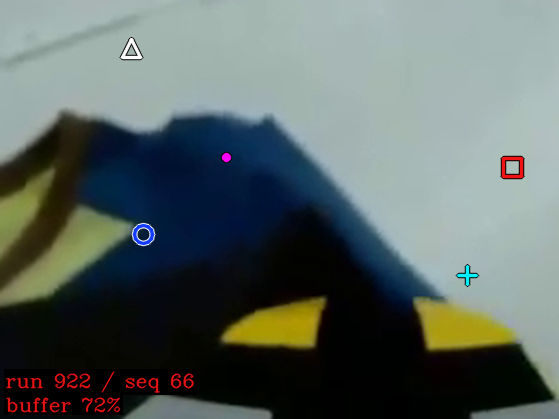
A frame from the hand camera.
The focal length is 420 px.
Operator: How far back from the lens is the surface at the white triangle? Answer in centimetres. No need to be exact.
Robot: 28
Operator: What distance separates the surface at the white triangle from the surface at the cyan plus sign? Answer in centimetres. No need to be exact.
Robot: 27
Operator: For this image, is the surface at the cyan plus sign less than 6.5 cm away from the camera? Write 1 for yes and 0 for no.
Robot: 0
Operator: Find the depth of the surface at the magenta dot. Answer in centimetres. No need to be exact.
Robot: 19
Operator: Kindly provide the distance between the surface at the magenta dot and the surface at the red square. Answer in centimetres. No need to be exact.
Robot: 15
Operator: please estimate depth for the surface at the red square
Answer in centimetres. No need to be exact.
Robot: 20
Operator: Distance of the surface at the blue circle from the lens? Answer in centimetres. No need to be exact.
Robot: 17
